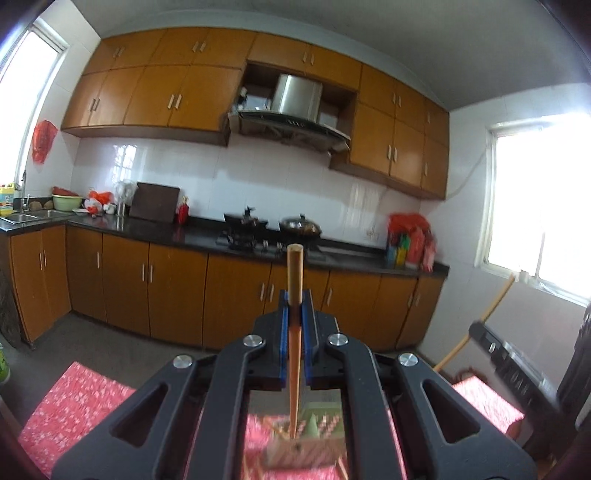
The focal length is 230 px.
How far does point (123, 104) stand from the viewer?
110.5 centimetres

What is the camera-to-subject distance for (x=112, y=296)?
3.725 feet

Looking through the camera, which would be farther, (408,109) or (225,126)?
(408,109)

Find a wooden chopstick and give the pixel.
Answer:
[294,332]

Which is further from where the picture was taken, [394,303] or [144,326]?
[394,303]

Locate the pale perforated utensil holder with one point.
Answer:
(303,447)

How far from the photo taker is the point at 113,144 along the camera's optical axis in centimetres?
145.0

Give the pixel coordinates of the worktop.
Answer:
(74,406)

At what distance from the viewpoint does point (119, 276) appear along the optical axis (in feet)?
3.713

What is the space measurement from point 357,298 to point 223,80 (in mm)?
1838

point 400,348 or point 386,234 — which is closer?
point 400,348

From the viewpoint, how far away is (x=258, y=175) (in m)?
1.806

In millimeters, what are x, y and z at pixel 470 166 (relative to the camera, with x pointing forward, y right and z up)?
(1534, 1613, 686)

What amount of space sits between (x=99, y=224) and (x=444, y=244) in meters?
2.837

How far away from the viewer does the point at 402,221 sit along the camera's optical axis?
2.009 m

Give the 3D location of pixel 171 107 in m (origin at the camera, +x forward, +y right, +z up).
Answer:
(1.216, -0.868, 0.940)

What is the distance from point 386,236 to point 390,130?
105.0 centimetres

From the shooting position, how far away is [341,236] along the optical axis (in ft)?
6.722

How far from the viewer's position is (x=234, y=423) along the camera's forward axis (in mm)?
42

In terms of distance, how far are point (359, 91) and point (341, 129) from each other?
38.6 centimetres
